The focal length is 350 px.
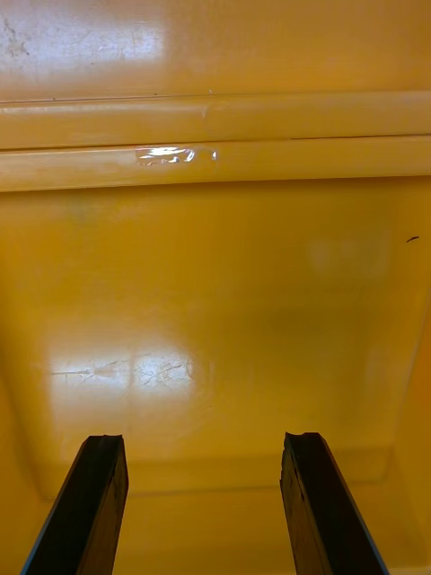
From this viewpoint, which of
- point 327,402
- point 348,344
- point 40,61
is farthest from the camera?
point 327,402

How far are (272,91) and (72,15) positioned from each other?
0.105 metres

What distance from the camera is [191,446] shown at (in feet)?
0.925

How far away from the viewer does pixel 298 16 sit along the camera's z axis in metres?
0.172

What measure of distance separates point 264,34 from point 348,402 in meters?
0.250

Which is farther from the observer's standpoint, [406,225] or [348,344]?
[348,344]

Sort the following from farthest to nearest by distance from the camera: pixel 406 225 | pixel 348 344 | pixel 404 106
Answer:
1. pixel 348 344
2. pixel 406 225
3. pixel 404 106

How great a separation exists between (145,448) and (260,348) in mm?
128

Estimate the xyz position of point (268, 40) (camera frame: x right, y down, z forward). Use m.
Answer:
(0.031, -0.120, 0.176)

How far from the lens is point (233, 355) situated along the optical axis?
24.9cm

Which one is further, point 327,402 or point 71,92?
point 327,402

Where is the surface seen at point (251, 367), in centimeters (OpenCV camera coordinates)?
(3.2, 6.4, 25.4)

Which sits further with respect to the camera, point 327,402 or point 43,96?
point 327,402

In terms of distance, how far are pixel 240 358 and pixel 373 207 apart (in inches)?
5.16

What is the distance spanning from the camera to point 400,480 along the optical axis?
285mm

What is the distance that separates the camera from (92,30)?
0.564ft

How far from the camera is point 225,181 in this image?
0.140 meters

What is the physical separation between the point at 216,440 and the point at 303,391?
8.0cm

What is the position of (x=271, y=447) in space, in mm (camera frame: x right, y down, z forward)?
(53, 138, 286)

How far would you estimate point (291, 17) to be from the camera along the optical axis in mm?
172

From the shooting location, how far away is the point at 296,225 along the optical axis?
214 mm

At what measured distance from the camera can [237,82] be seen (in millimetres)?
182

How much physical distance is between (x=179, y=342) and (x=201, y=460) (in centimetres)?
11.5
